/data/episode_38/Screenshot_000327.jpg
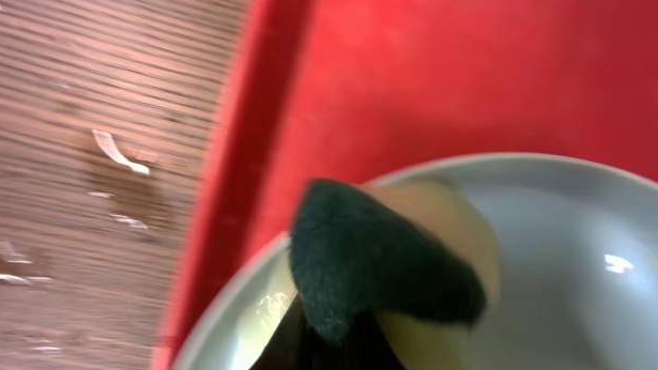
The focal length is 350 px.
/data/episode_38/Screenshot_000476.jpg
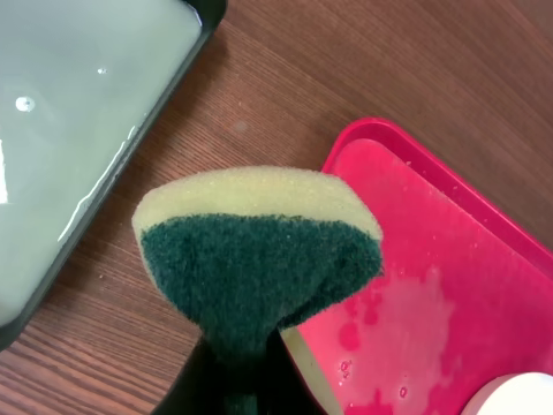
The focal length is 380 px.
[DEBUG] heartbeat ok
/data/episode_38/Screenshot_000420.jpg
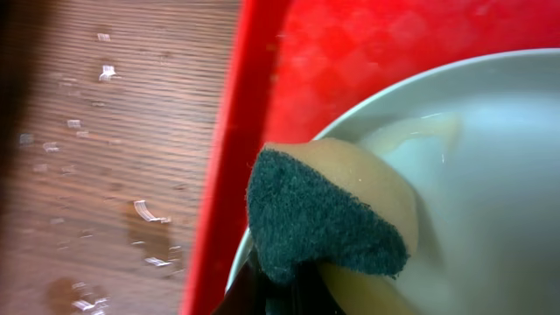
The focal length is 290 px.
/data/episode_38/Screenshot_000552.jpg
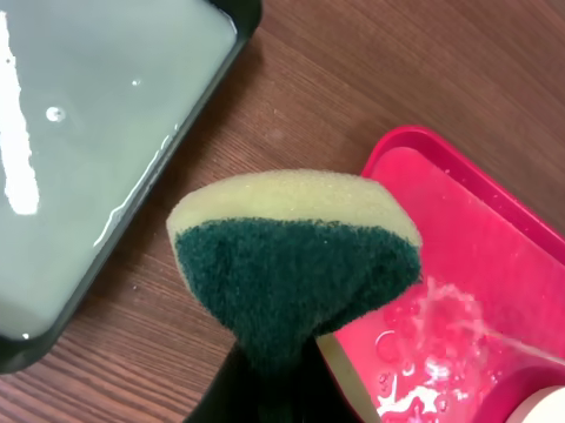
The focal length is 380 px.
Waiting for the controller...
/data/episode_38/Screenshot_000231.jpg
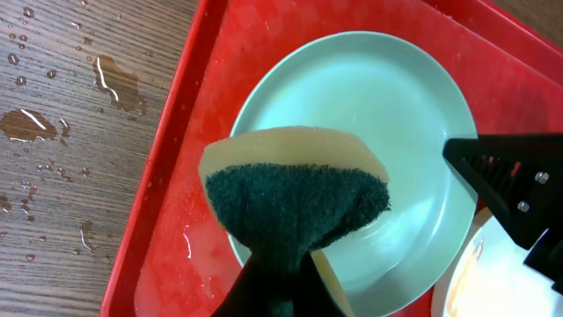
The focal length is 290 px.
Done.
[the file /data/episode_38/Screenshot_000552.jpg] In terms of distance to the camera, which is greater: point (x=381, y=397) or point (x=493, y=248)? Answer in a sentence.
In terms of distance to the camera, between point (x=381, y=397) and point (x=493, y=248) the larger belongs to point (x=493, y=248).
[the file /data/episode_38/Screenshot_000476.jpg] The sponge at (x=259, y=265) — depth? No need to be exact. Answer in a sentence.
The distance between the lens and the sponge at (x=259, y=265) is 3 in.
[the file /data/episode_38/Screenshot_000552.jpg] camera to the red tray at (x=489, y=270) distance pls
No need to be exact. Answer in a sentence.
The camera is separated from the red tray at (x=489, y=270) by 14 in.
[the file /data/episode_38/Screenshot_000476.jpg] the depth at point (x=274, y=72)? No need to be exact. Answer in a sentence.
The distance between the camera and point (x=274, y=72) comes out to 12 in.
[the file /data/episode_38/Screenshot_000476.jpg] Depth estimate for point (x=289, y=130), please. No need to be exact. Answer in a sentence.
Measured from the camera, point (x=289, y=130) is 12 in away.
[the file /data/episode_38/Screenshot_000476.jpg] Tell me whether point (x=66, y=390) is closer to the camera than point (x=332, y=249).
No
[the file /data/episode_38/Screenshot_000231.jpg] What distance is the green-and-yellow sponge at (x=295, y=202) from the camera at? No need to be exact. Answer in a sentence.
The green-and-yellow sponge at (x=295, y=202) sits 3 in from the camera.
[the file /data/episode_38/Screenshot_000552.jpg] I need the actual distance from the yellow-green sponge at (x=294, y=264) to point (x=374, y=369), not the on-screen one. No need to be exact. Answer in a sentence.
The actual distance between the yellow-green sponge at (x=294, y=264) and point (x=374, y=369) is close to 10 in.
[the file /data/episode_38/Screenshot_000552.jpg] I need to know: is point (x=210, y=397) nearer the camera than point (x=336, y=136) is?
Yes
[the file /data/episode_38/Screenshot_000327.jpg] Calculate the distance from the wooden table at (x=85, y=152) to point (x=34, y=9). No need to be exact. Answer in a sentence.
The vector from the wooden table at (x=85, y=152) to point (x=34, y=9) has a length of 2 in.
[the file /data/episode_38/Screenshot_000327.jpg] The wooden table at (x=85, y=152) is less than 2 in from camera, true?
No
